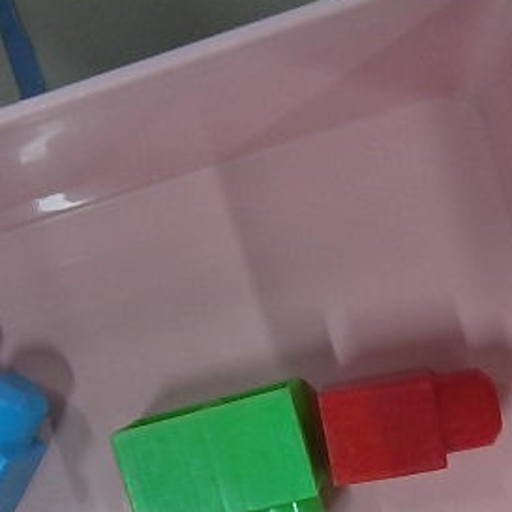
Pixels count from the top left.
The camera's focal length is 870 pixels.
Operator: The red block: how wide? Give it in centimetres. Just the number.
Robot: 3.2
Operator: The red block: how long? Give it in centimetres. Just the number.
Robot: 5.8
